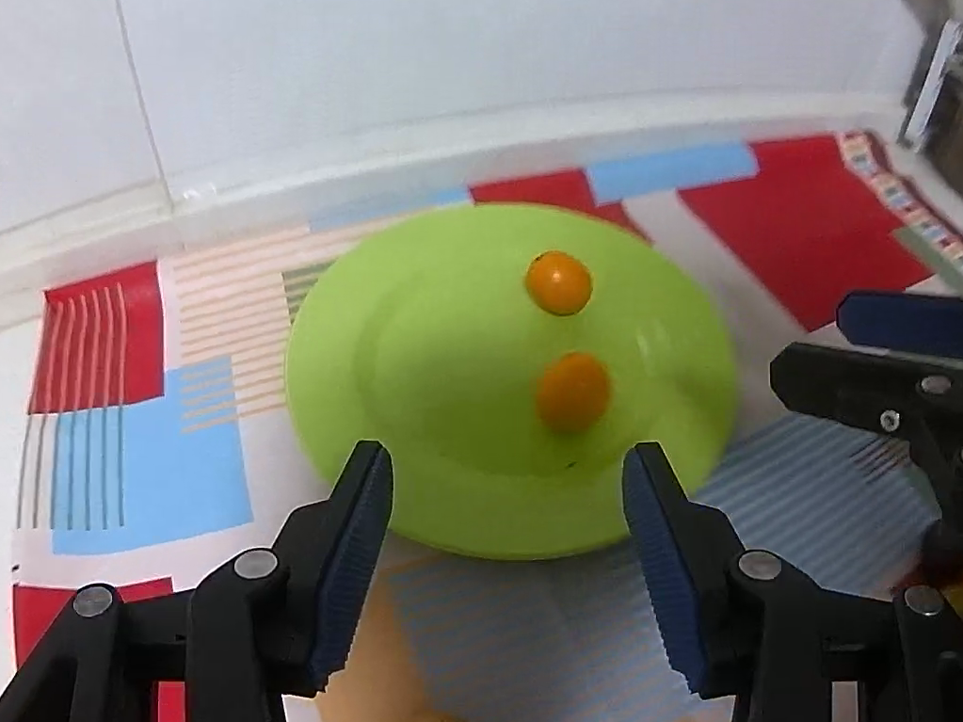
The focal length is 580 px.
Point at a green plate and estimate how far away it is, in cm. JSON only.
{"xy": [422, 346], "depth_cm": 28.8}
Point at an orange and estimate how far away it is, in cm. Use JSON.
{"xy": [558, 279], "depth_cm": 28.8}
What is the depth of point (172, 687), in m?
0.161
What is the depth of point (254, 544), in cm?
21.1
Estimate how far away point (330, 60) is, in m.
0.296
